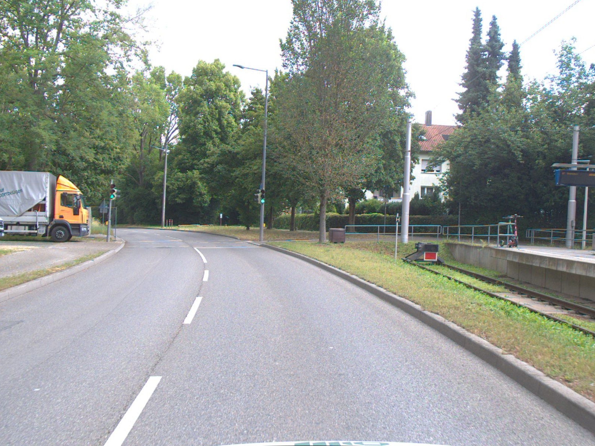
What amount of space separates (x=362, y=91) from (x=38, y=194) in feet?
58.0

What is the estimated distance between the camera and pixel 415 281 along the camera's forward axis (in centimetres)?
1270

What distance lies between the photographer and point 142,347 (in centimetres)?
726

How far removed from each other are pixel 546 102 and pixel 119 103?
2741 centimetres

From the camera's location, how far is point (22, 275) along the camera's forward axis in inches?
563

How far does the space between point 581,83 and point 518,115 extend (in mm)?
7372

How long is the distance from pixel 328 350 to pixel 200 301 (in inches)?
186

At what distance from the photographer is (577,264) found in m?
16.1

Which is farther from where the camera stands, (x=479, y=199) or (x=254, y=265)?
(x=479, y=199)

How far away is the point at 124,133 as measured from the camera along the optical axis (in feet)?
121

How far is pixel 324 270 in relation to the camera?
1801cm

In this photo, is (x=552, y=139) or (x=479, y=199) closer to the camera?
(x=552, y=139)

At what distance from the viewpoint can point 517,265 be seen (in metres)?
22.3

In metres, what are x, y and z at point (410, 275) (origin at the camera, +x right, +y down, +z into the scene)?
(2.73, 1.22, 14.49)

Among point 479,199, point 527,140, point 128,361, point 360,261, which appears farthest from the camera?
point 479,199

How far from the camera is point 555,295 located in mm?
17509

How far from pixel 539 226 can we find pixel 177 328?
35977 mm

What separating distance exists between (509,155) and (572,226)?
6186mm

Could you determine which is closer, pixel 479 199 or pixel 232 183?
pixel 479 199

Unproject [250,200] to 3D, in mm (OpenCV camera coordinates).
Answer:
(-3486, -1591, 44348)

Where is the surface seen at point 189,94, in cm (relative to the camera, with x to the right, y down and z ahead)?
(-1408, -1605, 7865)

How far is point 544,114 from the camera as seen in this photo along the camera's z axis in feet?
119

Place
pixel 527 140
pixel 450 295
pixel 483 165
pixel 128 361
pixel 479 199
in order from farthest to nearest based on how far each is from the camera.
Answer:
pixel 483 165 → pixel 479 199 → pixel 527 140 → pixel 450 295 → pixel 128 361
